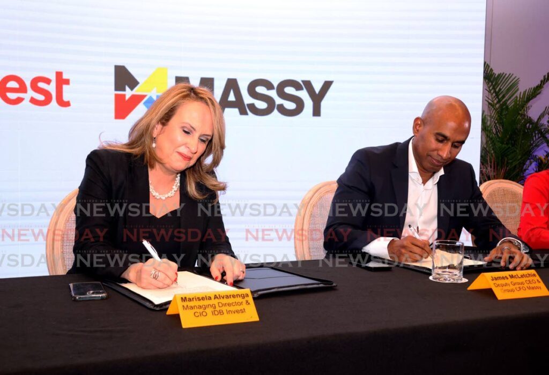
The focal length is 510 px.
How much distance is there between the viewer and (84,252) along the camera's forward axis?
5.05 ft

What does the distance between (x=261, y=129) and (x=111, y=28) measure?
1127 millimetres

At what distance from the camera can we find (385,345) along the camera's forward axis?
103 cm

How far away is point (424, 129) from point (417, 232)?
467 mm

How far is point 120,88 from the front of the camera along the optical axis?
10.5 feet

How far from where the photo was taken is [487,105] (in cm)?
515

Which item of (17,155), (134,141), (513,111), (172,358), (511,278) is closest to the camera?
(172,358)

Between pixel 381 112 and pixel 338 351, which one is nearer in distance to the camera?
pixel 338 351

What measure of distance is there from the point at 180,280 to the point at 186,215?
56cm

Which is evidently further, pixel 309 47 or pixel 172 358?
pixel 309 47

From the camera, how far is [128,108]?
10.6 feet

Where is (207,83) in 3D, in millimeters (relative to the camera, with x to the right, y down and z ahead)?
(-433, -667, 3301)

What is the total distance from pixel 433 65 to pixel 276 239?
1629mm

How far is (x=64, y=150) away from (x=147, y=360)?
262 centimetres

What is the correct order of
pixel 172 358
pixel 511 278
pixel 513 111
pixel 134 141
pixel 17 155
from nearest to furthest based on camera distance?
pixel 172 358 → pixel 511 278 → pixel 134 141 → pixel 17 155 → pixel 513 111

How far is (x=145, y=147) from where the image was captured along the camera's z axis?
191cm

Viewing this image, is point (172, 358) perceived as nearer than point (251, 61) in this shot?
Yes

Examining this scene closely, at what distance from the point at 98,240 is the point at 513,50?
508 cm

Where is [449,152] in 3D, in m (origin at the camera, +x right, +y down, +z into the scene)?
(0.76, -0.15, 2.24)

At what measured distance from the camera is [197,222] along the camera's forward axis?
1922 millimetres

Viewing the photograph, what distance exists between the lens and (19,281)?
4.45 feet

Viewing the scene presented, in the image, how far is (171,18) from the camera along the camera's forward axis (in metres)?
3.24

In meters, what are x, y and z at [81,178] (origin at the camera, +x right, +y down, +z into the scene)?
(-1.21, -0.06, 3.21)
